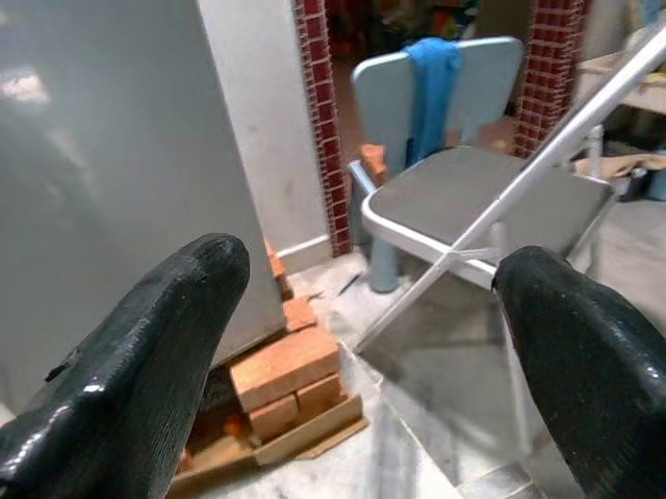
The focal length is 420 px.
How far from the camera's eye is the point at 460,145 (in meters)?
1.00

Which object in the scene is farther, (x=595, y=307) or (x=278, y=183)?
(x=278, y=183)

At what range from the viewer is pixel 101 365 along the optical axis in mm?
57

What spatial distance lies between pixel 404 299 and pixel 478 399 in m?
0.31

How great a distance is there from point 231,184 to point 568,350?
2.006 ft

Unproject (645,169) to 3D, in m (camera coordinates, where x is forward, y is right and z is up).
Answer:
(1.338, 1.006, 0.242)

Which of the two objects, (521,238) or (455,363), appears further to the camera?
(455,363)

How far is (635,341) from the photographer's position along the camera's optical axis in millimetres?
63

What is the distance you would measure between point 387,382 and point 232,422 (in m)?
0.35

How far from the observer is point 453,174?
87.6 cm

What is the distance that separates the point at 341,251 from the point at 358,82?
0.58 m

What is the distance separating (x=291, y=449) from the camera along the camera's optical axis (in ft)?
2.71

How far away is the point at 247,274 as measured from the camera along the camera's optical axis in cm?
10.7

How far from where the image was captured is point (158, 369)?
6.4 centimetres

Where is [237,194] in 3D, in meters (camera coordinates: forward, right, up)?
(0.659, -0.147, 0.079)

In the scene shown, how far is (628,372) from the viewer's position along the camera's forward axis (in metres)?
0.06

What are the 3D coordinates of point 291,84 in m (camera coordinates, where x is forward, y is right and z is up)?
(1.031, -0.098, 0.395)

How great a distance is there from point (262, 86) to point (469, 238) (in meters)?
0.65

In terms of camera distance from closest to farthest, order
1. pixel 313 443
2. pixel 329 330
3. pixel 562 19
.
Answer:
pixel 313 443
pixel 329 330
pixel 562 19

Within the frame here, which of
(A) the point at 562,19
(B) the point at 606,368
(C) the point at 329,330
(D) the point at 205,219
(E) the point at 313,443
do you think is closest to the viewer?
(B) the point at 606,368

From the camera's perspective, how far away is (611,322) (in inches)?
2.63

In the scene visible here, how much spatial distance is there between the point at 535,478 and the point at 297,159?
0.88 m

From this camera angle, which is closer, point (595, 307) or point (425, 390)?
point (595, 307)
